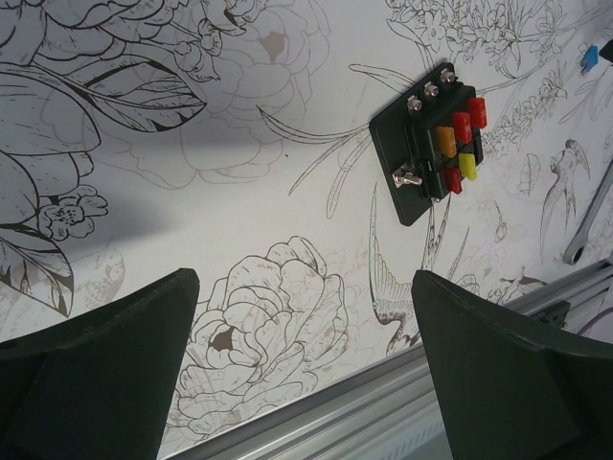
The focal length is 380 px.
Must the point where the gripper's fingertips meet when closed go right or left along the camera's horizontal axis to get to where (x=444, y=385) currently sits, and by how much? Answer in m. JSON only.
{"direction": "right", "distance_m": 0.049}

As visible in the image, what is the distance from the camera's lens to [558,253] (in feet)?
1.545

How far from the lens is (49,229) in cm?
14.2

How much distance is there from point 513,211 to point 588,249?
0.278 m

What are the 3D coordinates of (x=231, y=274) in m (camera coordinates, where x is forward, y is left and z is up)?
(0.198, 0.040, -0.023)

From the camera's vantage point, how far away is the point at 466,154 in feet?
0.771

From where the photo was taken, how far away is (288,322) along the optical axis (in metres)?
0.236

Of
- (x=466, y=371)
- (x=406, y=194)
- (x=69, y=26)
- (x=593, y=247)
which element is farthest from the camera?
(x=593, y=247)

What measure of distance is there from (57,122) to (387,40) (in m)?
0.161

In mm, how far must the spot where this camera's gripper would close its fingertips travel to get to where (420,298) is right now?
50

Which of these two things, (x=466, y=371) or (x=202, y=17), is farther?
(x=202, y=17)

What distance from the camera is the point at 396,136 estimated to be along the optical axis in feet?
0.732

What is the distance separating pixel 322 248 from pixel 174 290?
0.378 ft

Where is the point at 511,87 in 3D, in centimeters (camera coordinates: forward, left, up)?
(28.1, -15.5, 10.9)

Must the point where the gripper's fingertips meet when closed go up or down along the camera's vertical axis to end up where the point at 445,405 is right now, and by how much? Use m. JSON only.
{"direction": "down", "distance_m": 0.036}

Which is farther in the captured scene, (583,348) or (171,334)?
(171,334)

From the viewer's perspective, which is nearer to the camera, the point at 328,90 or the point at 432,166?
the point at 328,90

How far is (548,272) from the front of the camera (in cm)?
47.6

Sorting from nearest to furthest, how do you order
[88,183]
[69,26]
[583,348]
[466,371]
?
[583,348], [466,371], [69,26], [88,183]

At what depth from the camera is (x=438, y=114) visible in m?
0.217

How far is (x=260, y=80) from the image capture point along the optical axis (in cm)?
16.8

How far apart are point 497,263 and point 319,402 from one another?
0.228 metres

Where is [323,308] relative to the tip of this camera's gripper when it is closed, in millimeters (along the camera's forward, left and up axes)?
(100, -17, -33)

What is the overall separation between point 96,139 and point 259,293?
0.375ft

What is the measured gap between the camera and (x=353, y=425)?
0.329 m

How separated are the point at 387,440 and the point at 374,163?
292 mm

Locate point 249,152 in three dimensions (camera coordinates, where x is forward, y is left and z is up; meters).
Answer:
(0.179, 0.027, 0.037)
